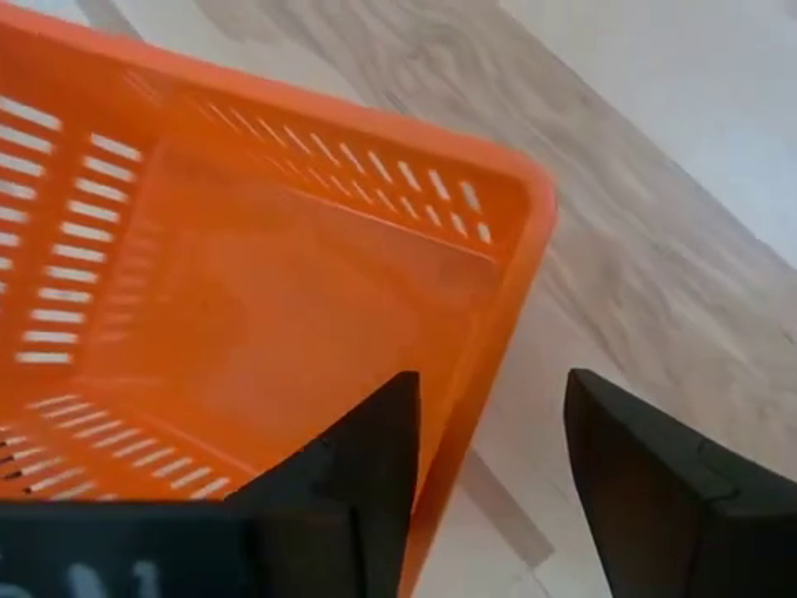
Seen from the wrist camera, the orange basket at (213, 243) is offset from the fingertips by 8.9 centimetres to the left.
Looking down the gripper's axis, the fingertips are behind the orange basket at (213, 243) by 8.3 centimetres.
